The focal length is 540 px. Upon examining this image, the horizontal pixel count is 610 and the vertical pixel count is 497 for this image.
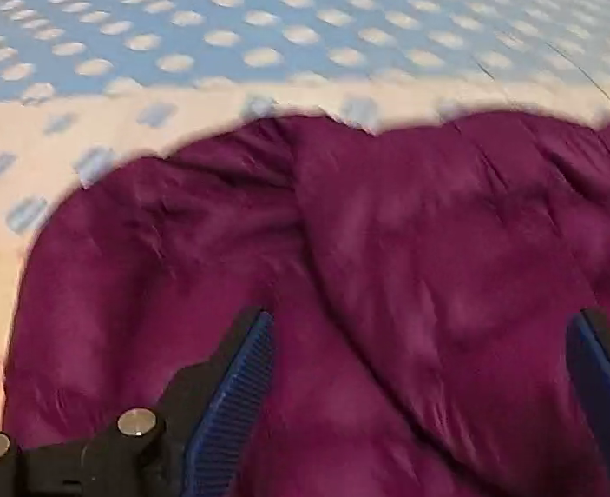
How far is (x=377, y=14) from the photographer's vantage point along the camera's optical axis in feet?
1.71

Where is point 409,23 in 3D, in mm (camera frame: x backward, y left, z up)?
(-512, -103, 233)

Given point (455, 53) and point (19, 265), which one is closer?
point (19, 265)

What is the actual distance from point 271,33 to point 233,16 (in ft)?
0.18

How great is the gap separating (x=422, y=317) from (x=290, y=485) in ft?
0.27

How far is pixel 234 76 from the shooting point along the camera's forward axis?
16.38 inches

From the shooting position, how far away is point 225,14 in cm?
50.7

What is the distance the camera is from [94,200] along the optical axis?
0.816 feet

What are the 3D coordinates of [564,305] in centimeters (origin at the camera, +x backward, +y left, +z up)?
(-19.3, -10.1, -2.5)

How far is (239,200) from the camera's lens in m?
0.27

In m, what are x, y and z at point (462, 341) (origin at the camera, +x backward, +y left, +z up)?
(-0.192, -0.057, -0.036)

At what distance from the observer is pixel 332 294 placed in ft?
0.72

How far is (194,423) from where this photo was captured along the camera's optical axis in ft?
0.28

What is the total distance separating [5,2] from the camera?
1.788ft

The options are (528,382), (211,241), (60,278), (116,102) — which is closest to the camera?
(528,382)

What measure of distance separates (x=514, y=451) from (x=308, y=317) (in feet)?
0.32

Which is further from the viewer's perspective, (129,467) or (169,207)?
(169,207)

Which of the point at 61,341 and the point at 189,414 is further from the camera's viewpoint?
the point at 61,341

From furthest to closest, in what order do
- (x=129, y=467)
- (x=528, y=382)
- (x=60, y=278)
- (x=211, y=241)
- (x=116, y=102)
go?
(x=116, y=102) > (x=211, y=241) > (x=60, y=278) > (x=528, y=382) > (x=129, y=467)

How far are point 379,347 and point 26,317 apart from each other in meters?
0.14

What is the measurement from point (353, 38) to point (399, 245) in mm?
320

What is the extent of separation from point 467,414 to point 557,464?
3.6 centimetres

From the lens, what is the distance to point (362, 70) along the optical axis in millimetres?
432
